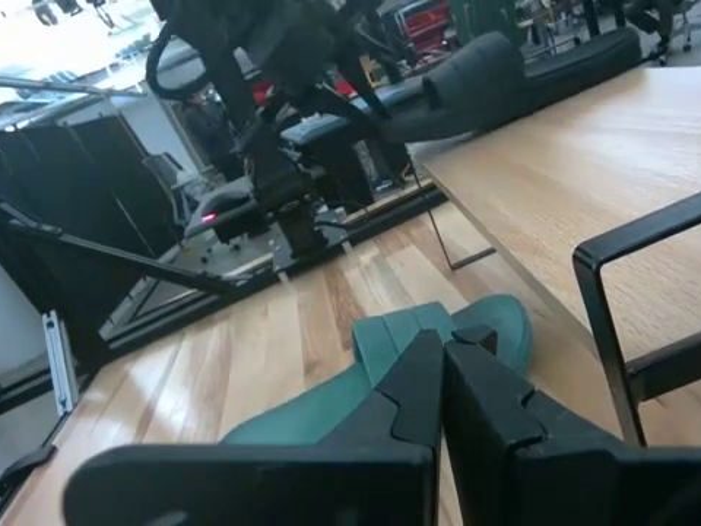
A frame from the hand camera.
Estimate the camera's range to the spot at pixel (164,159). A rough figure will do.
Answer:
approximately 3.85 metres
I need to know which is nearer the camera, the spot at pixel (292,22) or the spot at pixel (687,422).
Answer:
the spot at pixel (687,422)
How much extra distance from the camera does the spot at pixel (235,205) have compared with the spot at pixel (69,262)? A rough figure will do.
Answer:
approximately 0.40 metres
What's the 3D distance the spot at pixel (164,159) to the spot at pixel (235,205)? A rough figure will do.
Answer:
approximately 3.03 metres
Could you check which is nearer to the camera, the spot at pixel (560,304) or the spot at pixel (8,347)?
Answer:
the spot at pixel (560,304)
